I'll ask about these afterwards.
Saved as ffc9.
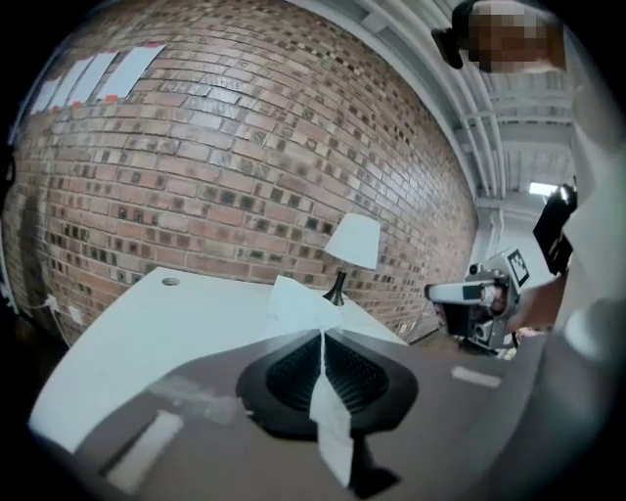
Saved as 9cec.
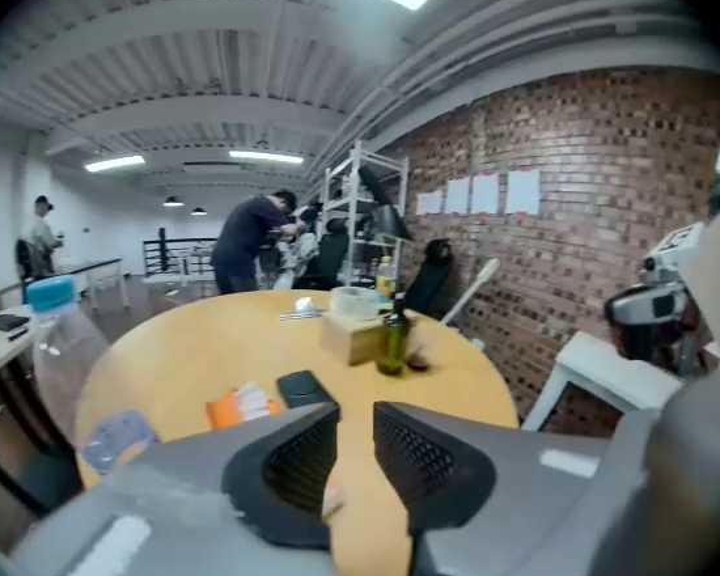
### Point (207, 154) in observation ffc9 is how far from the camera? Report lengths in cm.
37.0 centimetres.

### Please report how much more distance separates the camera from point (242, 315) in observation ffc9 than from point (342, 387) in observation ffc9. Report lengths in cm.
26.5 centimetres.

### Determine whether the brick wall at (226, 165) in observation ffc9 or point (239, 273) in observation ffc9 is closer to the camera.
The brick wall at (226, 165) in observation ffc9.

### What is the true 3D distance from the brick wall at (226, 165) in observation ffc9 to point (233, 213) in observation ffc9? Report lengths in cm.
16.8 centimetres.

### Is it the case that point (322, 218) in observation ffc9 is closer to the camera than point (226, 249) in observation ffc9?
No.

